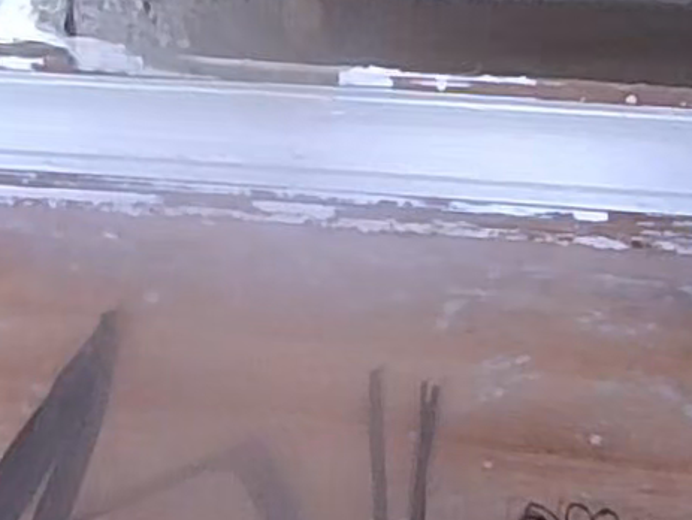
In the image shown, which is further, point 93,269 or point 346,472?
point 93,269

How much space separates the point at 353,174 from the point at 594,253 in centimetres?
18.0

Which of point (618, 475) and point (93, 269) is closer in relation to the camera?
point (618, 475)

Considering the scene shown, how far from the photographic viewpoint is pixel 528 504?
0.581 m

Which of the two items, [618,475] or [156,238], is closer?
[618,475]

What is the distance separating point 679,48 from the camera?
196.2 cm

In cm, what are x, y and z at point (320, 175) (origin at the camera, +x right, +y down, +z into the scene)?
(-1.7, -5.7, 66.1)

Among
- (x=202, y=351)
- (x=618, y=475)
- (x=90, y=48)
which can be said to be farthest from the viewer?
(x=90, y=48)

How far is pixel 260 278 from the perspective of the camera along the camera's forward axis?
26.86 inches

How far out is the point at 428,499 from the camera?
1.929ft

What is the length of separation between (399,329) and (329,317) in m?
0.050

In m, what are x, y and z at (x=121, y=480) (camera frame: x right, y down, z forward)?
(-0.143, 0.141, 0.610)

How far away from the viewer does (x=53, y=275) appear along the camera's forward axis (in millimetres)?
692

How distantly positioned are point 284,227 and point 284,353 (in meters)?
0.098

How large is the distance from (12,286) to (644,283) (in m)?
0.447

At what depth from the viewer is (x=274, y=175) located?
0.665m

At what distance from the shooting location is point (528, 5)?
198.0 cm

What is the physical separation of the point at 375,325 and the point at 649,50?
1.530 metres

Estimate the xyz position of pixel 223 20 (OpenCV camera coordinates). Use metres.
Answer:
(-0.244, -0.479, 1.950)

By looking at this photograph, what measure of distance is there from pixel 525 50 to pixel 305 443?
1531 millimetres

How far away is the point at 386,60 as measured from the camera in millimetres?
1934

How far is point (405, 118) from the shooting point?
67.0cm

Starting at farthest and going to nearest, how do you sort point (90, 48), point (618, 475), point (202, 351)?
point (90, 48), point (202, 351), point (618, 475)
